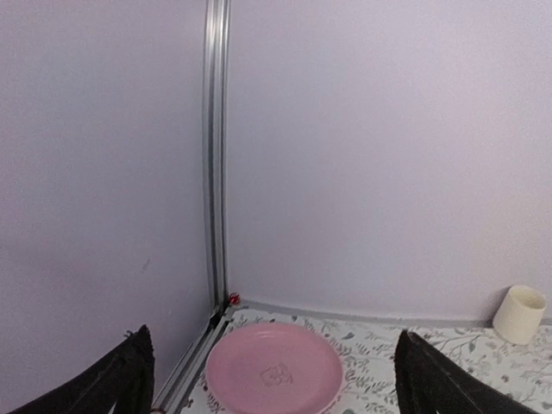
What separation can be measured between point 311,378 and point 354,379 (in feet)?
0.216

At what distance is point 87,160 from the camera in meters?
0.236

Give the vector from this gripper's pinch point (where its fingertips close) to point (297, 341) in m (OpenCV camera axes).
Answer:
(0.039, 0.170, 0.346)

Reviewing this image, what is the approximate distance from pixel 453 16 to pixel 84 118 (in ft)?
1.751

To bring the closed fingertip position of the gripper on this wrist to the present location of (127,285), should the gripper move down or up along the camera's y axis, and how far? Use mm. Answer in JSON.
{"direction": "down", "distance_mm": 45}

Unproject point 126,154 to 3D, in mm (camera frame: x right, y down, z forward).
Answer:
(-161, -53, 292)

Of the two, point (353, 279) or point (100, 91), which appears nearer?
point (100, 91)

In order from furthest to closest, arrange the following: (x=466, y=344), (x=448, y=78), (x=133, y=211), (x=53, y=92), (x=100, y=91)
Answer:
(x=466, y=344) → (x=448, y=78) → (x=133, y=211) → (x=100, y=91) → (x=53, y=92)

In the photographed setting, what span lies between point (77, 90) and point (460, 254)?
0.616 metres

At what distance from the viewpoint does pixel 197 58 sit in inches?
16.15

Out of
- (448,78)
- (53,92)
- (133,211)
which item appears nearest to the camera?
(53,92)

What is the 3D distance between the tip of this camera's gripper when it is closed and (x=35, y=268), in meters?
0.215

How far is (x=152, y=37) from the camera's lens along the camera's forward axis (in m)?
0.292

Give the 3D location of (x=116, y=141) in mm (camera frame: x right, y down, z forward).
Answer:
(-164, -65, 273)

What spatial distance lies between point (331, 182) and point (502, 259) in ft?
1.252

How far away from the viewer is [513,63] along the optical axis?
347 mm

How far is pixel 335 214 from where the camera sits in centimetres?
49.9

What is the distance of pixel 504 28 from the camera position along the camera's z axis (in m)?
0.331

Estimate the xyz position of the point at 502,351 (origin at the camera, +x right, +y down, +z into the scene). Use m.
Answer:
(0.426, 0.276, 0.385)

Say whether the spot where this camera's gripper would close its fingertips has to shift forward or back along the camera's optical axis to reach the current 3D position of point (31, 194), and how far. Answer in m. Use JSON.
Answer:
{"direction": "forward", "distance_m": 0.083}

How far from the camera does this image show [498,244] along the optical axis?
1.460 feet

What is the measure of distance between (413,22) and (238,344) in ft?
1.912

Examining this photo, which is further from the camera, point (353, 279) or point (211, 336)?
point (353, 279)

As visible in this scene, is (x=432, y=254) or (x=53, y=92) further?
(x=432, y=254)

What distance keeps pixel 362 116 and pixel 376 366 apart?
1.317 feet

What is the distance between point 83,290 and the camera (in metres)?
0.240

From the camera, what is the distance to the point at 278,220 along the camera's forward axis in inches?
20.70
